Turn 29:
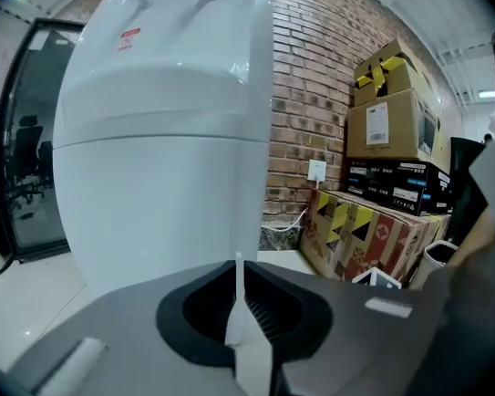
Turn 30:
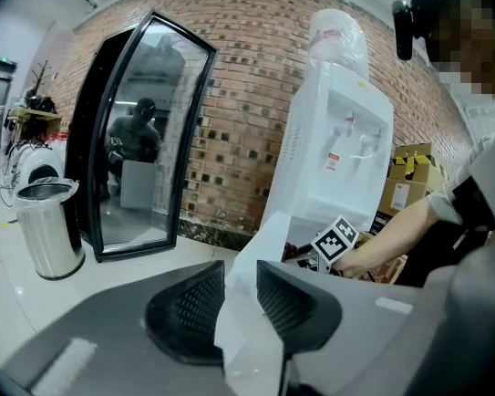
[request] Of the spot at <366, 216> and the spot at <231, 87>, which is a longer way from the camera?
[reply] spot at <231, 87>
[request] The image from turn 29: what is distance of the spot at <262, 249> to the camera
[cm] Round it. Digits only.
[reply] 61
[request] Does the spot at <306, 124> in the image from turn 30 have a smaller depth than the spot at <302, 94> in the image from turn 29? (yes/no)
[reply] Yes
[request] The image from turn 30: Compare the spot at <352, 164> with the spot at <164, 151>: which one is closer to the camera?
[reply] spot at <352, 164>
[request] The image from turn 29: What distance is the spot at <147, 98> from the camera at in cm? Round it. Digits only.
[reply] 9
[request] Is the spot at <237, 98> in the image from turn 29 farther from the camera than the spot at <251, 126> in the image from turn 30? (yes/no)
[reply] No
